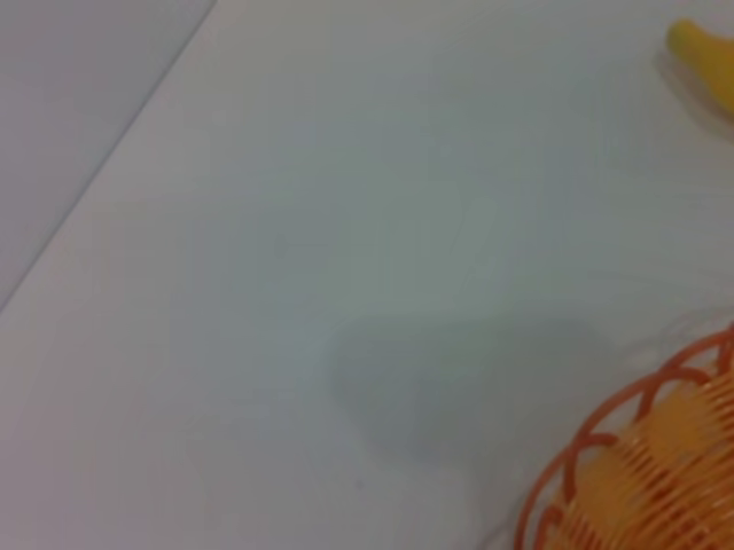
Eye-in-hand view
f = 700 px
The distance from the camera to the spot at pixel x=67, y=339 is 0.330 m.
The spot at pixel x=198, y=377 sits 0.302 m from the camera.
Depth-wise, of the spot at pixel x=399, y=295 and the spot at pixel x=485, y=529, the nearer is the spot at pixel x=485, y=529.
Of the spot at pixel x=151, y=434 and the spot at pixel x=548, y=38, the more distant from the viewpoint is the spot at pixel x=548, y=38.
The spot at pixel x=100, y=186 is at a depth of 0.380 m.
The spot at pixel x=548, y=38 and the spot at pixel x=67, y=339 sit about 0.284 m from each other.
